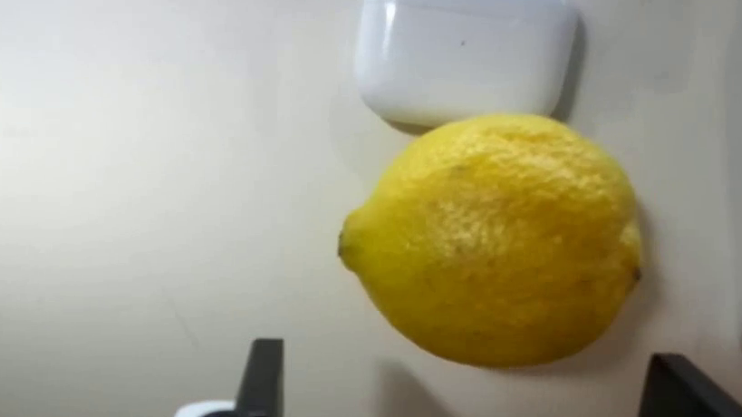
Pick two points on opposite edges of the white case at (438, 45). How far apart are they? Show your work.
True size ≈ 6.2 cm
Endpoints: (356, 45), (576, 45)
Apparent size = 576 − 356 = 220 px
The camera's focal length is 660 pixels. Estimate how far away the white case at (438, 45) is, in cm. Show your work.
Depth = focal length × true size ÷ apparent size = 660 × 6.2 ÷ 220 = 18.6 cm
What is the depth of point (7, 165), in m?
0.226
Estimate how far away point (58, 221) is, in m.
0.228
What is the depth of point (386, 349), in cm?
22.1
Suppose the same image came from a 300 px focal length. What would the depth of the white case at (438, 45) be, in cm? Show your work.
Depth = focal length × true size ÷ apparent size = 300 × 6.2 ÷ 220 = 8.5 cm
